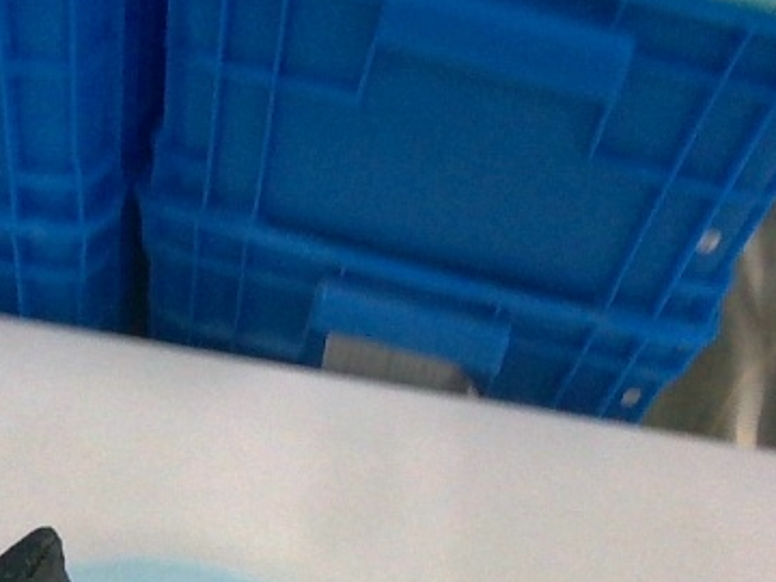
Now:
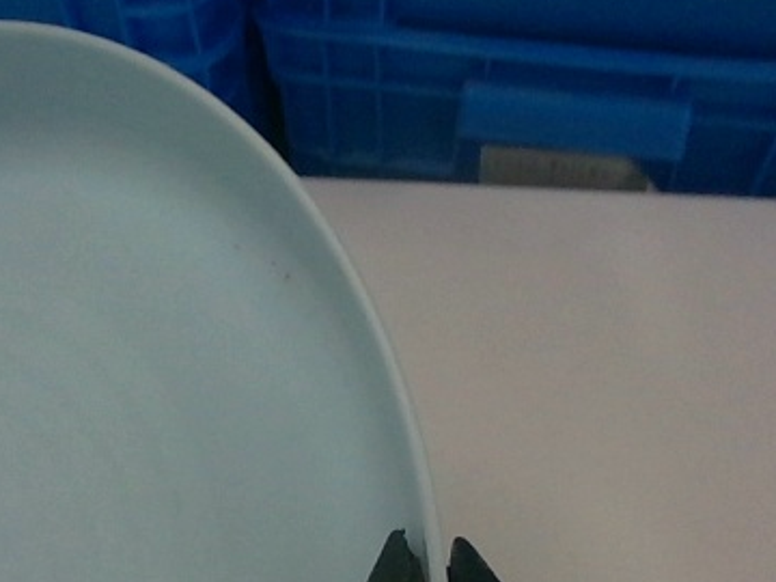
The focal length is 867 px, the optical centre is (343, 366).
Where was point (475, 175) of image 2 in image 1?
[318, 360]
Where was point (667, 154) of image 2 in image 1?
[487, 364]
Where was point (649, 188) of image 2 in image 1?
[470, 391]
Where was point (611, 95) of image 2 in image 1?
[444, 311]
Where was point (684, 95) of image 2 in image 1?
[504, 320]
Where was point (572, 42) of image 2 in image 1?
[416, 262]
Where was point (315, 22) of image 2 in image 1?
[193, 210]
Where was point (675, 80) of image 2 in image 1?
[498, 307]
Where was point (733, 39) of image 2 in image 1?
[546, 281]
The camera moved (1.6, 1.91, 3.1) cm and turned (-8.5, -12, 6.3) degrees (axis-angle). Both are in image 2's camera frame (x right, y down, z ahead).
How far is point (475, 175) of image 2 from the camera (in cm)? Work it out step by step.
Match in image 1: (318, 360)
Lens distortion: small
With the camera's turn undone = (318, 360) rotated by (8.5, 12, -6.3) degrees = (494, 222)
Disparity in y = 222 − 175 = 47 px
Pixels from centre = 222 − 366 = -144 px
Depth = (focal length × move down − pixels from centre × move ahead) ÷ disparity = (867 × 1.91 − (-144) × 3.1) ÷ 47 = (1655.97 − (-446.4)) ÷ 47 = 2102.37 ÷ 47 = 44.7 cm
